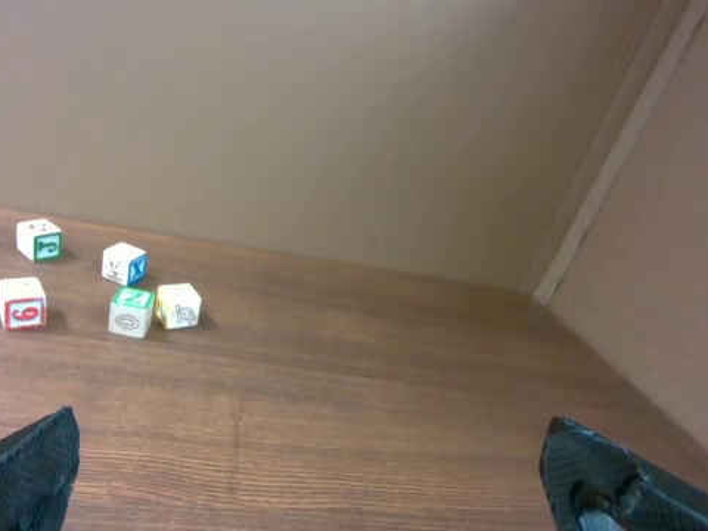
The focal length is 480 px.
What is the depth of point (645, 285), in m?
0.59
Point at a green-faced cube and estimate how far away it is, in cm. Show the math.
Location: (133, 301)
Edge pixels: (126, 335), (136, 289)
Apparent size = √((136 − 126)² + (335 − 289)²) = 47 px
Real size ≈ 4.0 cm
Distance = focal length × real size / apparent size = 480 × 4.0 / 47 = 40.9 cm
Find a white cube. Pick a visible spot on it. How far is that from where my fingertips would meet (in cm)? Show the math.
Where the fingertips would meet: at (310, 439), depth ≈ 9.5 cm
White cube: at (179, 300), depth ≈ 42.8 cm
Forward = object depth − fingertip depth = 42.8 − 9.5 = 33.3 cm
Right of the fingertips ≈ -11.8 cm
Down from the fingertips ≈ -0.2 cm
Total distance = √(forward² + right² + down²) = √(33.3² + (-11.8)² + (-0.2)²) = 35.3 cm
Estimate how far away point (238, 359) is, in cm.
41.9
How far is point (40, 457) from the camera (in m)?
0.08
